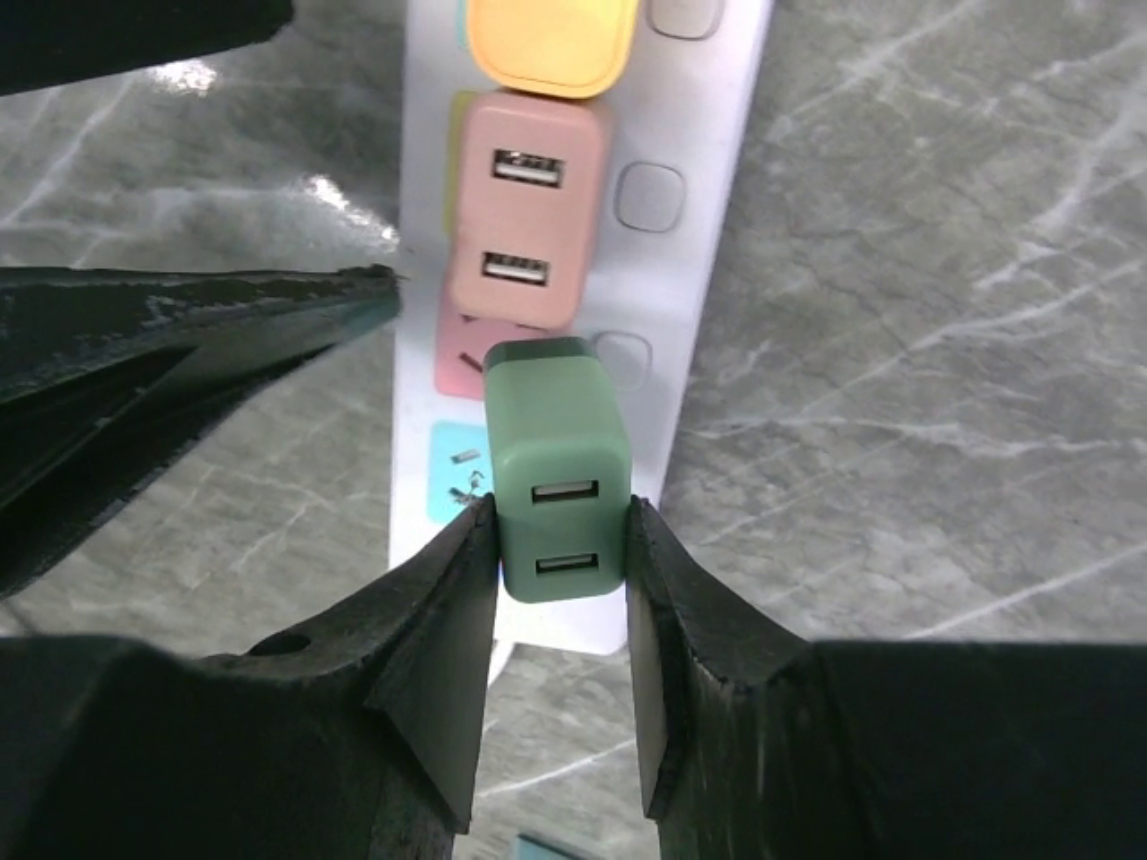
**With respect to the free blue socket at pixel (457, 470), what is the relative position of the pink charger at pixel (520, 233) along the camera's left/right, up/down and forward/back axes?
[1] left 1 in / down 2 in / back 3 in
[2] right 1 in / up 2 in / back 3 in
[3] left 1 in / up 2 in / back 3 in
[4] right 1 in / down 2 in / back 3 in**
2

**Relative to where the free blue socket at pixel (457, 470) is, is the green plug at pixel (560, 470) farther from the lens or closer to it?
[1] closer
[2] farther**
1

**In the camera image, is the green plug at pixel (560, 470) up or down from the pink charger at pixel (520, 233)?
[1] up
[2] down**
2

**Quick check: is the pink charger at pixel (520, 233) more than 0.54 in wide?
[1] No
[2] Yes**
2

